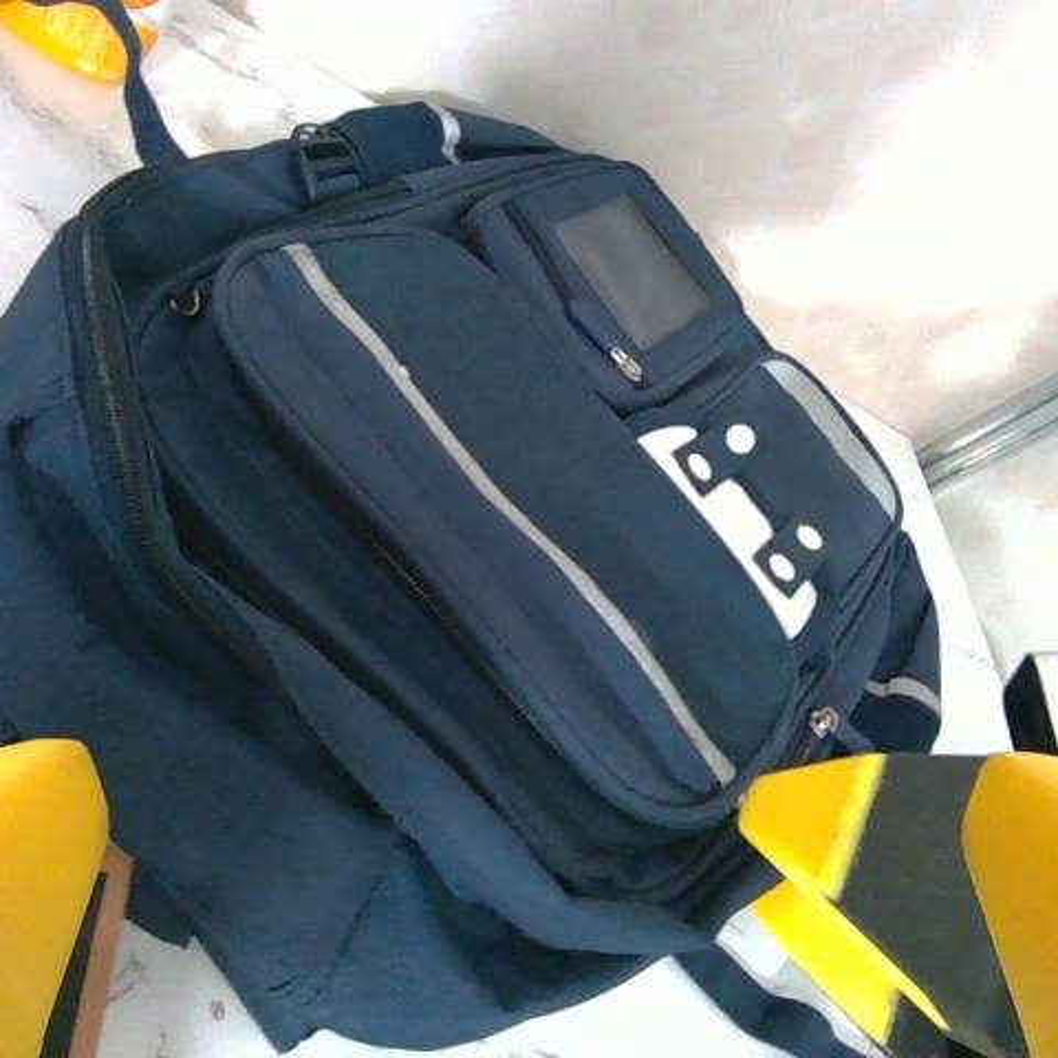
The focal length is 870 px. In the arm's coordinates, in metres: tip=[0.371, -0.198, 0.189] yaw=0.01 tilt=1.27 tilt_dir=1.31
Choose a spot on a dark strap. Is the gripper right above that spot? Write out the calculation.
Dark strap: at (155, 142)
Where the gripper would land: (83, 978)
Gap right in the image: about -0.063 m (measured in the arm's xy plane; from this camera angle, the point appears right of the landing spot)
Gap up in the image: about 0.291 m
Image right, in the arm's axes = (cos(yaw), sin(yaw)) = (cos(0.01), sin(0.01)) = (1.000, 0.010)
Image up, in the arm's axes = (-sin(yaw), cos(yaw)) = (-0.010, 1.000)
Move = gap right * image right + gap up * image up = -0.063 * (1.000, 0.010) + 0.291 * (-0.010, 1.000) = (-0.066, 0.290) m
Target = tip + move = (0.371, -0.198) + (-0.066, 0.290) = (0.305, 0.092) m
Length of the move = sqrt((-0.066)^2 + 0.290^2) = 0.297 m
Lined up (within 0.02 m)? 0.297 >= 0.02, so no
